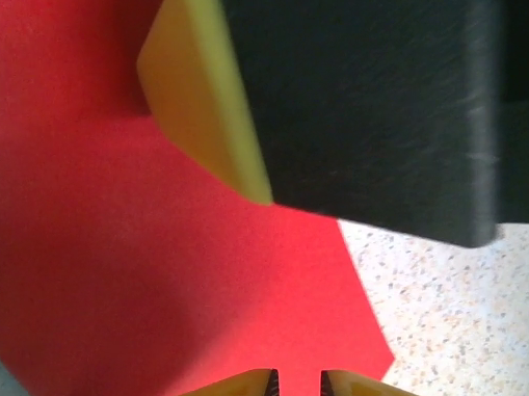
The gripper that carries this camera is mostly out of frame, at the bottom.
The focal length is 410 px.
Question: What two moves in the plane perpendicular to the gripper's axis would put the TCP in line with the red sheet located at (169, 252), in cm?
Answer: 3.2 left, 2.5 up

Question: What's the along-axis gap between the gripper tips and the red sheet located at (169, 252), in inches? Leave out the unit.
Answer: 0.8

